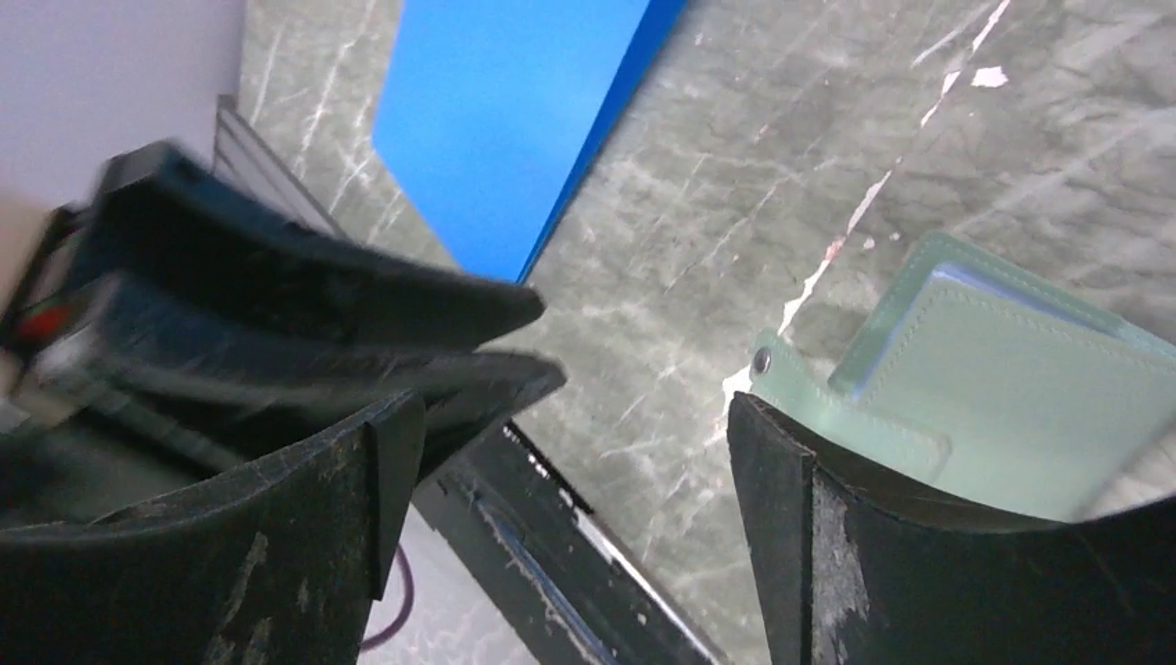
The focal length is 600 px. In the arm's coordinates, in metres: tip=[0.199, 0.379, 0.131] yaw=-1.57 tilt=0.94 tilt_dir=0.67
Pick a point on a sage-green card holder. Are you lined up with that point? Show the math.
Sage-green card holder: pixel (997, 391)
Where the gripper would land if lowered straight down: (780, 334)
Offset right in the image ≈ 0.077 m
Offset up in the image ≈ -0.003 m
Image right, in the arm's axes = (cos(yaw), sin(yaw)) = (cos(-1.57), sin(-1.57)) = (0.001, -1.000)
Image up, in the arm's axes = (-sin(yaw), cos(yaw)) = (1.000, 0.001)
Move = offset right × image right + offset up × image up = 0.077 × (0.001, -1.000) + (-0.003) × (1.000, 0.001) = (-0.003, -0.077) m
Goal = tip + move = (0.199, 0.379) + (-0.003, -0.077) = (0.196, 0.302) m
Distance to move = √((-0.003)² + (-0.077)²) = 0.077 m
Lined up (within 0.02 m)? 0.077 ≥ 0.02, so no
